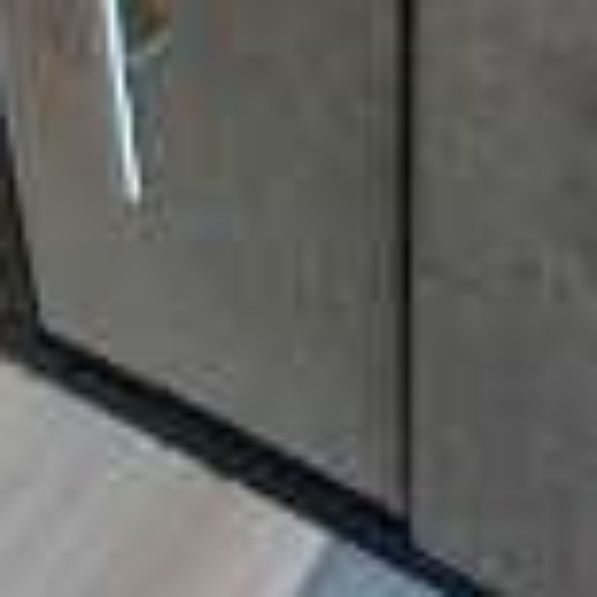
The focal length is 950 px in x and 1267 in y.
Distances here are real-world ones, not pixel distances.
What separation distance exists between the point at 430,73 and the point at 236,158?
0.302ft

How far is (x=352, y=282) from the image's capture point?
13.29 inches

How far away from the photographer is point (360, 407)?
1.160ft

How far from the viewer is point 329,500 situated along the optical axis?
1.244ft

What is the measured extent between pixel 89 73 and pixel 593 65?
0.696 feet

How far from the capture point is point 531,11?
26.1cm

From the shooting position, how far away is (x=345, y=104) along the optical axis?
0.316 meters

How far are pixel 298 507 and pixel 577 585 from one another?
0.402 feet

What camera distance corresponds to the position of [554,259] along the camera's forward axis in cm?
27.8

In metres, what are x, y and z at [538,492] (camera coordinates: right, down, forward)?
(0.078, 0.047, 0.307)

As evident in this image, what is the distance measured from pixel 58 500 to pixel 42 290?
138 mm

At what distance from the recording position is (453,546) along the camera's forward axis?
0.338m

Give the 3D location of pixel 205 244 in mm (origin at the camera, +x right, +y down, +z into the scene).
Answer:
(-36, -16, 378)

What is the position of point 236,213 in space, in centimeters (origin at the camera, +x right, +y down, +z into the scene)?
(-2.3, -2.4, 36.2)

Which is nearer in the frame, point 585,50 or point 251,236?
point 585,50

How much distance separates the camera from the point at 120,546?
608mm

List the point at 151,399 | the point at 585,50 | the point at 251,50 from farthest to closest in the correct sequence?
the point at 151,399, the point at 251,50, the point at 585,50

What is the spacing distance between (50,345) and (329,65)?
0.207 m

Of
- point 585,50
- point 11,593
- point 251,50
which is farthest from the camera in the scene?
point 11,593

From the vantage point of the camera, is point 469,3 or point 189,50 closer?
point 469,3

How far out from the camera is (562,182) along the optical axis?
0.270 metres

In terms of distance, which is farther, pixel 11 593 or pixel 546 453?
pixel 11 593

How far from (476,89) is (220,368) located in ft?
0.520
